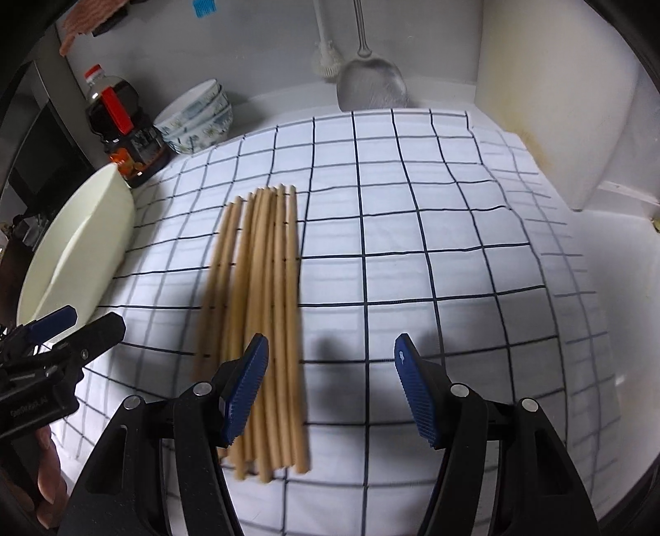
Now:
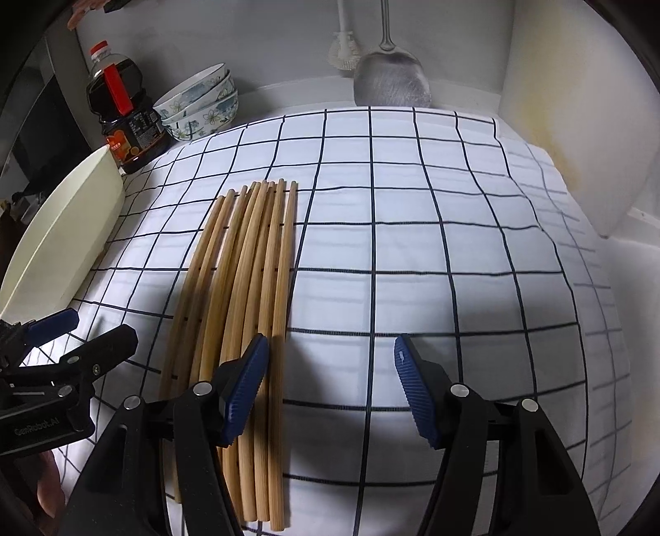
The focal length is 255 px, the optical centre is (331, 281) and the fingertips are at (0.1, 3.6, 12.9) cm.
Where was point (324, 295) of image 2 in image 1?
[325, 276]
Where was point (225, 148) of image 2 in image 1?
[226, 159]
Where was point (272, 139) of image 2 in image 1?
[268, 149]
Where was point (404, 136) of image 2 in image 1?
[385, 137]
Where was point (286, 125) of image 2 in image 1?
[279, 134]
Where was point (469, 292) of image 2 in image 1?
[443, 266]
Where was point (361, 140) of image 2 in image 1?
[347, 144]
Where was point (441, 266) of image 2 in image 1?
[419, 246]
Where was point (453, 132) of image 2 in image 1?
[429, 129]
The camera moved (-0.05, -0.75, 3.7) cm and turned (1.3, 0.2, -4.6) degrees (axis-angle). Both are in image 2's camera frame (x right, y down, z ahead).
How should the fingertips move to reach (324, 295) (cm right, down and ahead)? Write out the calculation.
Match in image 1: (325, 276)
Lens distortion: small
Without the rotation = (325, 276) rotated by (-1.3, -0.2, 4.6) degrees = (324, 281)
Parallax in y = 281 − 295 = -14 px
Pixels from centre = 281 − 281 = 0 px
Depth = (focal length × move down − pixels from centre × move ahead) / parallax = (255 × (-0.75) − 0 × 3.7) / (-14) = (-191.25 − 0) / (-14) = -191.25 / (-14) = 13.7 cm
Right of the camera = (x − centre x) × depth / focal length = (324 − 331) × 13.7 / 255 = -0.4 cm
Down from the camera = (y − centre y) × depth / focal length = (295 − 281) × 13.7 / 255 = 0.8 cm
Offset = (right, down, depth) − fingertips = (-0.4, 0.8, 13.7) − (0.1, 3.6, 12.9) = (-0.5, -2.8, 0.8) cm
Between the fingers? no
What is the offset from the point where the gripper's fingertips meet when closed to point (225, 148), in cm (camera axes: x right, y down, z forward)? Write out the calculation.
Match in image 1: (226, 159)
Lens distortion: too large to triangulate
Depth ≈ 24.0 cm
Right of the camera ≈ -11.9 cm
Down from the camera ≈ -15.0 cm
Offset = (right, down, depth) − fingertips = (-11.9, -15.0, 24.0) − (0.1, 3.6, 12.9) = (-12.0, -18.6, 11.1) cm
Between the fingers? no
